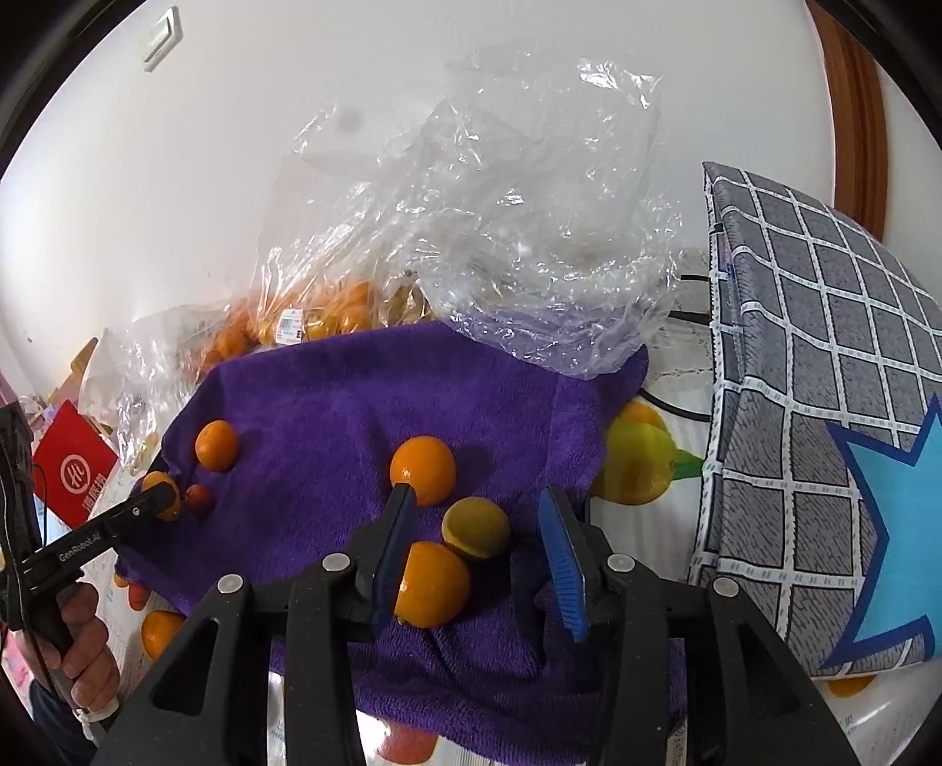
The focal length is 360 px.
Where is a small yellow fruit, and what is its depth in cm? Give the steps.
Location: (476, 528)
Edge pixels: (445, 512), (507, 543)
Apparent size = sqrt((507 - 445)^2 + (543 - 512)^2) = 69 px
Actual size ≈ 2.7 cm
Distance from the camera = focal length * actual size / apparent size = 360 * 2.7 / 69 = 14.1 cm
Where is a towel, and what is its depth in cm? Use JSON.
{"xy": [501, 682], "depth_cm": 10.2}
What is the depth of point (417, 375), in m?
0.235
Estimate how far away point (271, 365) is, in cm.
27.1
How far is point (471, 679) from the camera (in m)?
0.105
